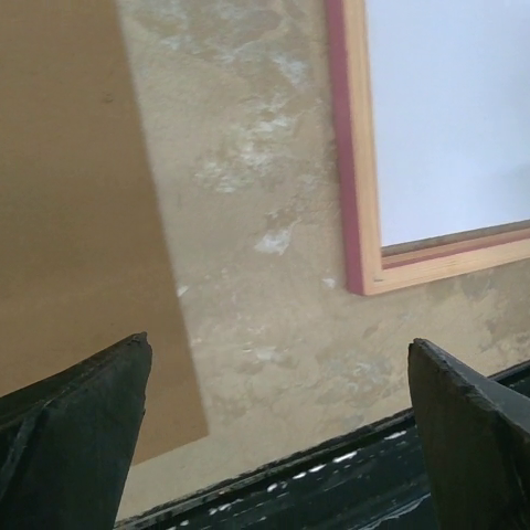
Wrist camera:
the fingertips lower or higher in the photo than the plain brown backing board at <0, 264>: lower
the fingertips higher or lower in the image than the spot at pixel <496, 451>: higher
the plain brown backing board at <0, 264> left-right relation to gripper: left
